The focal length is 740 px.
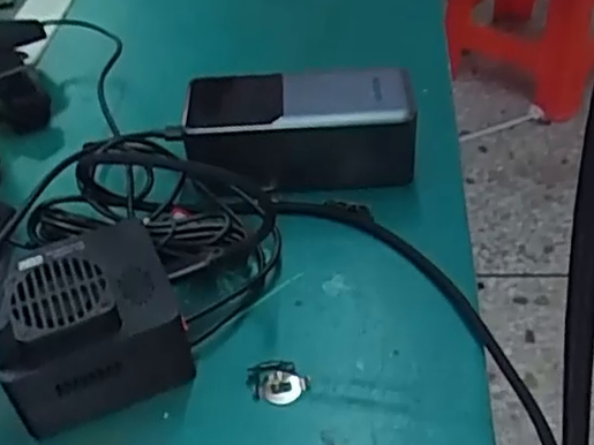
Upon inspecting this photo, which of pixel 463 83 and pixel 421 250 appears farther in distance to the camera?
pixel 463 83

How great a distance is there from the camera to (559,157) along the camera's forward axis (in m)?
1.595

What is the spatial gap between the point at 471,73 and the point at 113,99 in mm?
1498

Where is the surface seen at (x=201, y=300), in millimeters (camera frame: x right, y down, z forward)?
(-49, 40, 384)

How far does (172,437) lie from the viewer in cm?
32.6

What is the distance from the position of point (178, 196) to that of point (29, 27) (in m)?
0.200

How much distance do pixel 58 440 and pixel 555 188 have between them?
1.385 m

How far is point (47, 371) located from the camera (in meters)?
0.306

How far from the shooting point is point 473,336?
0.347 m

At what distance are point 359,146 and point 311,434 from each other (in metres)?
0.164

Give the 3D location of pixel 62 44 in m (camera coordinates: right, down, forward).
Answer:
(-0.173, -0.132, 0.557)

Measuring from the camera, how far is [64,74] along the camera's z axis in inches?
22.04

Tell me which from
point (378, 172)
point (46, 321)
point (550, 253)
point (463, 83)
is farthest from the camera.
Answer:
point (463, 83)

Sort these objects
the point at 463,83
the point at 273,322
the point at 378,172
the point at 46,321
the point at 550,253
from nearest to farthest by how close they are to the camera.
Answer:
the point at 46,321 < the point at 273,322 < the point at 378,172 < the point at 550,253 < the point at 463,83

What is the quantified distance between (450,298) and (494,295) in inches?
41.28

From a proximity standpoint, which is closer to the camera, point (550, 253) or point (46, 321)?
point (46, 321)

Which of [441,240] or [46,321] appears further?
[441,240]

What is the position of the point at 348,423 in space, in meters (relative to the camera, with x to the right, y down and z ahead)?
(0.023, 0.088, 0.322)

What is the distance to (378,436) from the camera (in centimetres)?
31.6

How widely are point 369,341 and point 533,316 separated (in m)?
1.040

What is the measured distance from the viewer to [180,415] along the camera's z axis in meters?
0.334

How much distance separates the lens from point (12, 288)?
12.46 inches

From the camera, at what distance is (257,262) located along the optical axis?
39.2 cm
